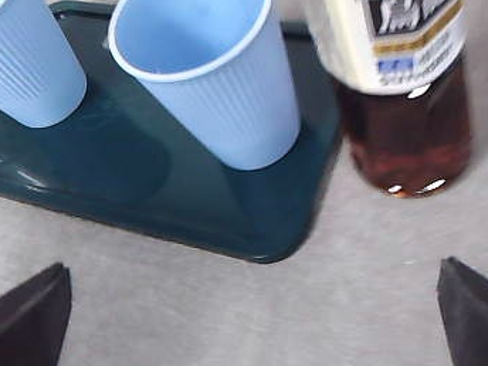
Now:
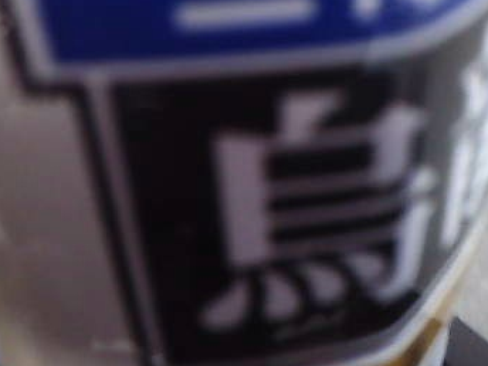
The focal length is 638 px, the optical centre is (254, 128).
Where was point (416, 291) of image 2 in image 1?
on the gripper
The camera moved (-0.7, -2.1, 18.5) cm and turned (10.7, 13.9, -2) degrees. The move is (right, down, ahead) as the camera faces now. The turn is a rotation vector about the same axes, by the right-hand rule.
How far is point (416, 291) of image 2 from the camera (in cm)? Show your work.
Match in image 1: it moves with the camera, so can't triangulate
Depth by eye ≈ 7.4 cm
